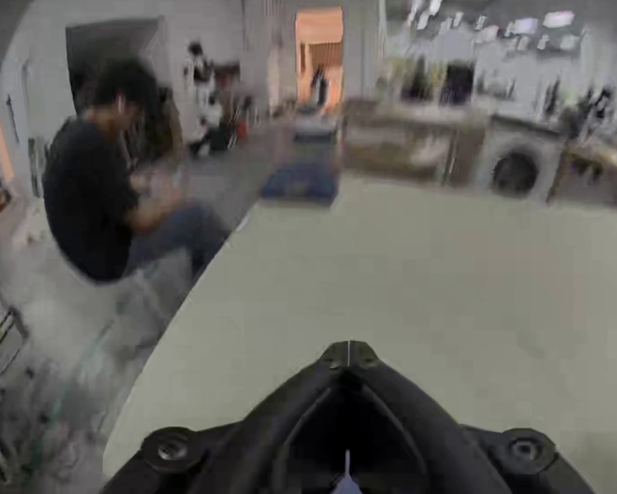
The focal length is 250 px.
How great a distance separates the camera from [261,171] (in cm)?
286.7

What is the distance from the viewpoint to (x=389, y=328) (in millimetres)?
498

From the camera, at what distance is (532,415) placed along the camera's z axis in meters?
0.282

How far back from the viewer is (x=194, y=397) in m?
0.387

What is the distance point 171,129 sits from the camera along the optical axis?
3.700 m

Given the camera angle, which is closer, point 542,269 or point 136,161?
point 542,269

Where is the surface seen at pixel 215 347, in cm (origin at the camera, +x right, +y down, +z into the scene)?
(-19.1, 20.2, 47.6)

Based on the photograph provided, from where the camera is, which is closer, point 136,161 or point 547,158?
point 547,158

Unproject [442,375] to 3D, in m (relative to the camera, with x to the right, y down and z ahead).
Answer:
(0.245, 0.249, 0.400)

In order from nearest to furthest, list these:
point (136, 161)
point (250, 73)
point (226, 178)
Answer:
point (226, 178) < point (136, 161) < point (250, 73)

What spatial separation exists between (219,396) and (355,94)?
6.289 meters

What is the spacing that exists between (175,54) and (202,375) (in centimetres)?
493.2

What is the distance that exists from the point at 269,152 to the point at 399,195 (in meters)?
2.945

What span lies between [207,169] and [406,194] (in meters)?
2.804

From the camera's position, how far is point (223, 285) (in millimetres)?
612

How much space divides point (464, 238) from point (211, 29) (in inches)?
224.29

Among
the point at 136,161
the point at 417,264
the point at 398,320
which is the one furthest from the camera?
the point at 136,161

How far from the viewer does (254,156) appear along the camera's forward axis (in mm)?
3372

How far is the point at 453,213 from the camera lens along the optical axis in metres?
0.853

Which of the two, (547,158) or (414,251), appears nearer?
(414,251)

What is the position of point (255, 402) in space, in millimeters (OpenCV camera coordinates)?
(-99, 269, 389)

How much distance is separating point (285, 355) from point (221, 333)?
0.146 m

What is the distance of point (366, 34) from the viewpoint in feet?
14.062
